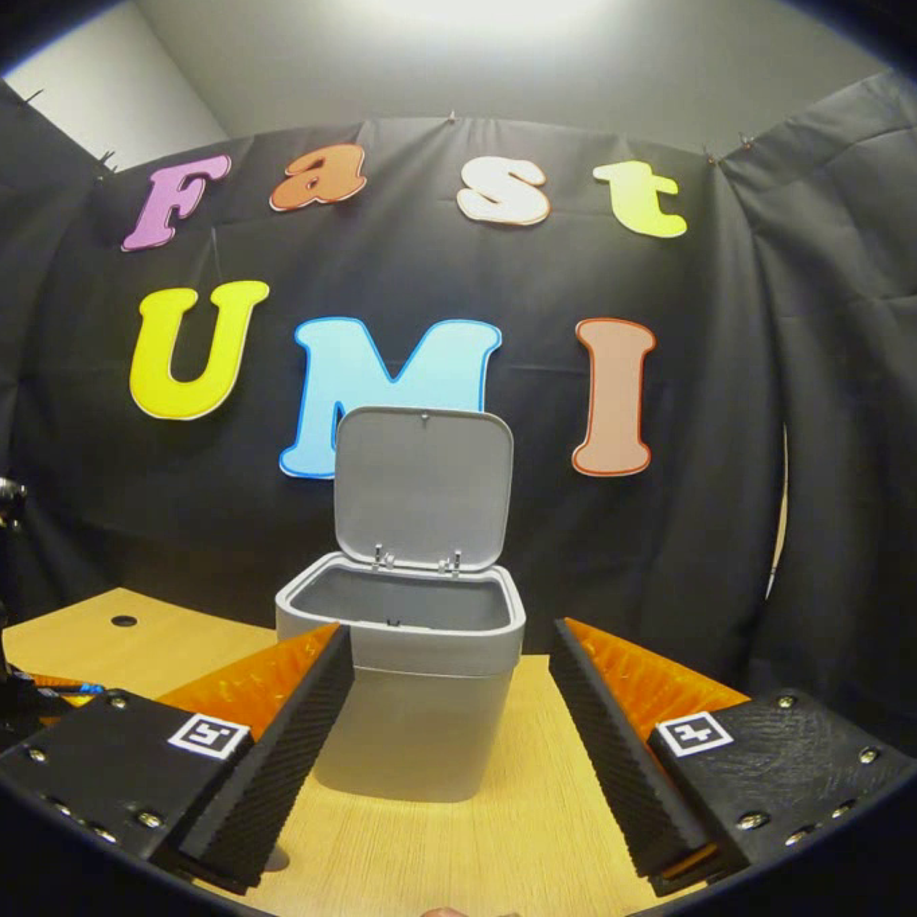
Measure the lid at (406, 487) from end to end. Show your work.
Actual size ≈ 19.1 cm
Edges: (335, 484), (508, 492)
Size in pixels = √((508 - 335)² + (492 - 484)²) = 173 px
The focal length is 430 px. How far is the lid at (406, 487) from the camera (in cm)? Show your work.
Depth = focal length × actual size / size in pixels = 430 × 19.1 / 173 = 47.5 cm
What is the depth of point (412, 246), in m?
0.700
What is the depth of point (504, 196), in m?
0.713
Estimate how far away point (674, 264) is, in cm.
69.6
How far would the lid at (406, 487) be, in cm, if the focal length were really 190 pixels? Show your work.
Depth = focal length × actual size / size in pixels = 190 × 19.1 / 173 = 21.0 cm
